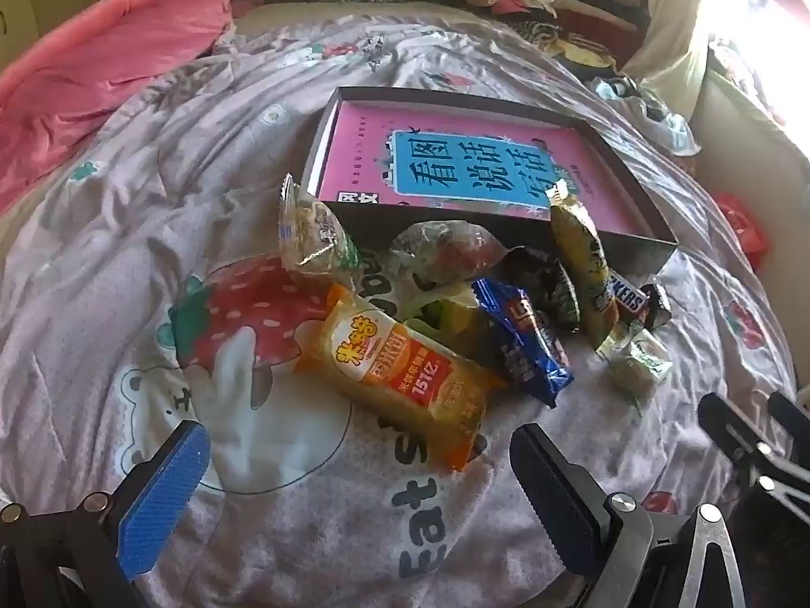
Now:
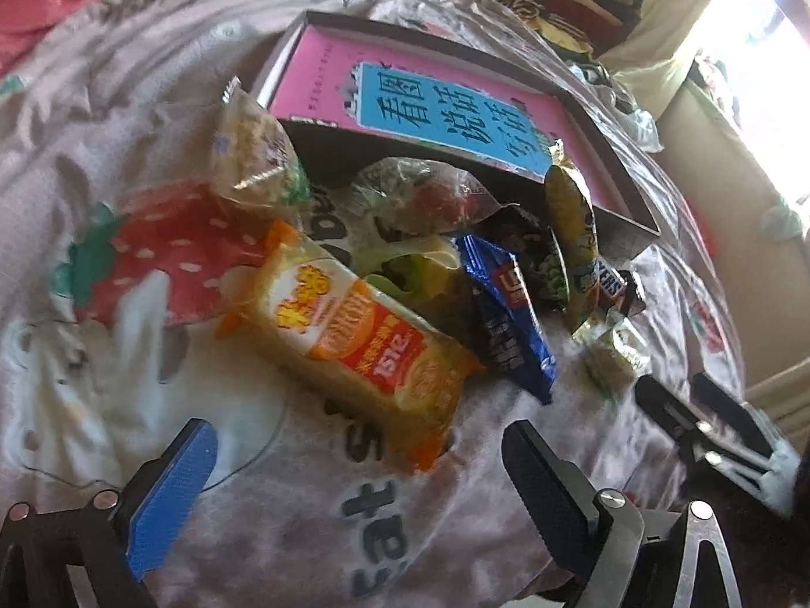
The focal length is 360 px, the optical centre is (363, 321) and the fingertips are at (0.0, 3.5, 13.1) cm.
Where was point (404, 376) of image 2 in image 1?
[436, 393]
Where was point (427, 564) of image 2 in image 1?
[466, 551]
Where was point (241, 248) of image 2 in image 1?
[309, 306]
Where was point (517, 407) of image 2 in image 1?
[541, 417]
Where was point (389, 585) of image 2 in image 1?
[433, 570]
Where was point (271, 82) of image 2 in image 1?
[317, 166]
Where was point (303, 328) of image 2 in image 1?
[357, 362]
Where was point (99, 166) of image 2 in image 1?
[185, 246]
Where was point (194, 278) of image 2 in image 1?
[275, 331]
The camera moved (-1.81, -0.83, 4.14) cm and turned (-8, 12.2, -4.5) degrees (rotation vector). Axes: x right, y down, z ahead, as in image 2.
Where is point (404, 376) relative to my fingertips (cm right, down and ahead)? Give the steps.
Match in image 1: (436, 393)
Lens distortion: small
With the camera's turn undone = (436, 393) rotated by (8, -12.2, 4.5) degrees = (354, 343)
Disparity in x = 354 - 404 = -50 px
Pixels from centre = 354 - 363 = -9 px
Depth = (focal length × move right - pixels from centre × move ahead) / disparity = (360 × (-1.81) - (-9) × 4.14) / (-50) = (-651.6 - (-37.26)) / (-50) = -614.34 / (-50) = 12.3 cm
Right of the camera = (x - centre x) × depth / focal length = (404 - 363) × 12.3 / 360 = 1.4 cm
Down from the camera = (y - centre y) × depth / focal length = (376 - 321) × 12.3 / 360 = 1.9 cm
From the fingertips = (right, down, depth) - fingertips = (1.4, 1.9, 12.3) - (0.0, 3.5, 13.1) = (1.4, -1.6, -0.8) cm
Is that point where the fingertips would close? maybe
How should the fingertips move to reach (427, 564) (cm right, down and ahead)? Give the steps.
Match in image 1: (466, 551)
Lens distortion: noticeable, but triangulation still works here
With the camera's turn undone = (466, 551) rotated by (8, -12.2, 4.5) degrees = (368, 484)
Disparity in y = 484 - 564 = -80 px
Pixels from centre = 484 - 321 = 163 px
Depth = (focal length × move down - pixels from centre × move ahead) / disparity = (360 × (-0.83) - 163 × 4.14) / (-80) = (-298.8 - 674.82) / (-80) = -973.62 / (-80) = 12.2 cm
Right of the camera ≈ 2.7 cm
Down from the camera ≈ 10.0 cm
From the fingertips = (right, down, depth) - fingertips = (2.7, 10.0, 12.2) - (0.0, 3.5, 13.1) = (2.7, 6.5, -0.9) cm
Is that point where the fingertips would close? no
